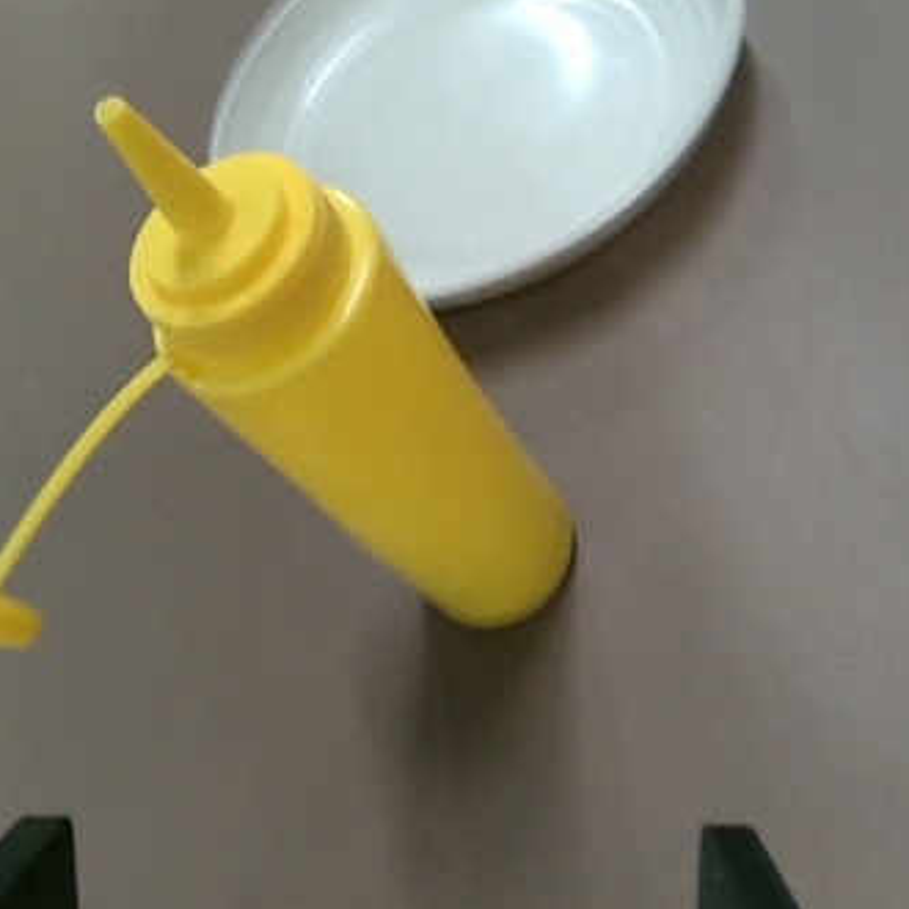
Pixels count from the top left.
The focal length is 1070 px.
- the yellow squeeze bottle up/down offset (gripper frame): 9cm up
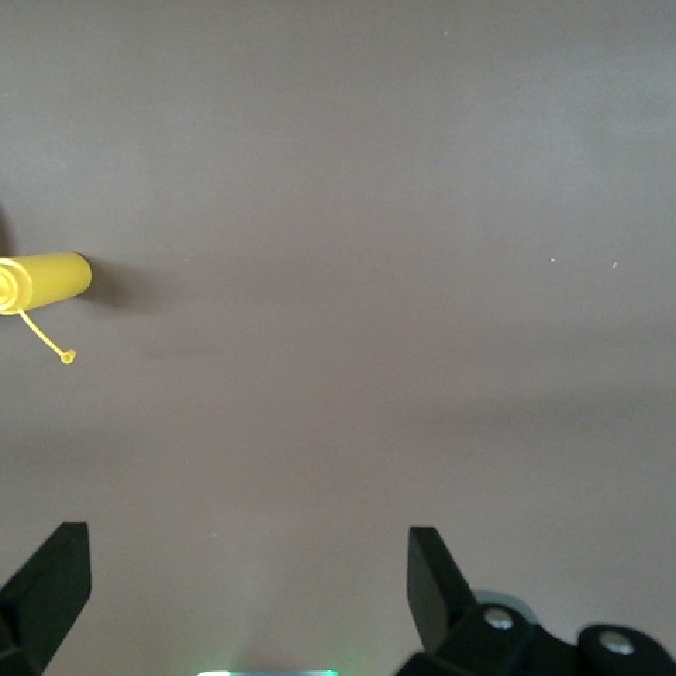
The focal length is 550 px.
- the yellow squeeze bottle up/down offset (gripper frame): 7cm up
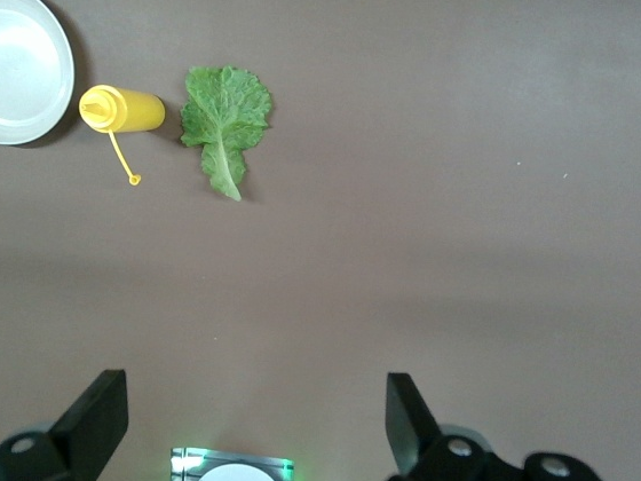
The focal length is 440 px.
- the yellow squeeze bottle up/down offset (gripper frame): 14cm up
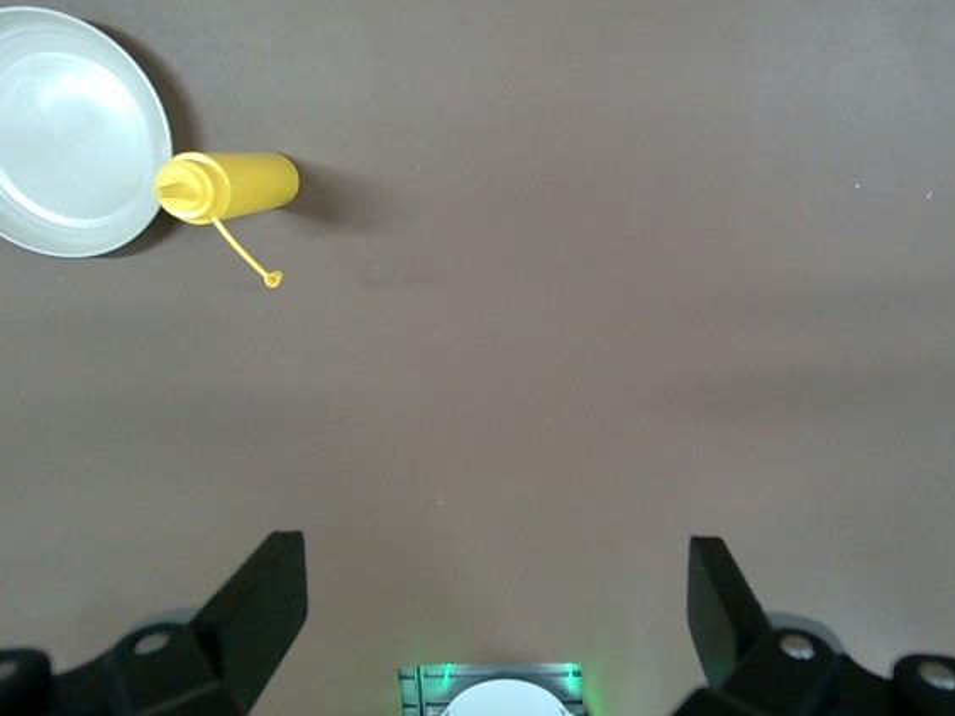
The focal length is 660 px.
- the yellow squeeze bottle up/down offset (gripper frame): 11cm up
